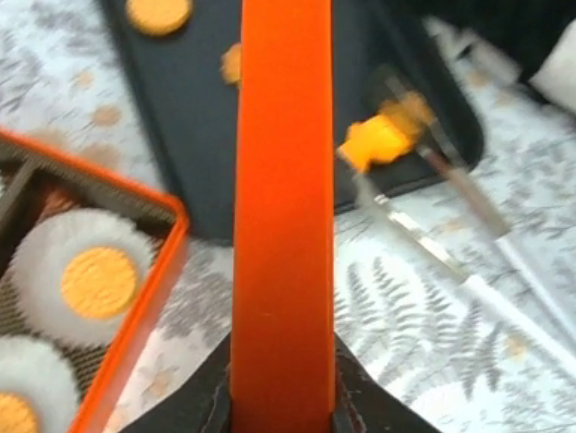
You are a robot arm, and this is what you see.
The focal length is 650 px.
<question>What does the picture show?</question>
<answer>It shows a table with a leafy pattern, where a dark tray and an orange-rimmed box hold yellow-orange pieces, with a long orange bar across the middle of the view and a pair of light-handled utensils gripping at a piece on the right.</answer>
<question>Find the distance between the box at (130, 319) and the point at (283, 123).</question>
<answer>27.0 centimetres.</answer>
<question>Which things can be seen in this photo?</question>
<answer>A dark tray, an orange-rimmed box, round yellow-orange pieces, white paper-like rounds, tongs or similar utensils, a long orange bar and a patterned tablecloth are in view.</answer>
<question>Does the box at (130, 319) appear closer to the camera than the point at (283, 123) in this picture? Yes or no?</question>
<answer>No.</answer>
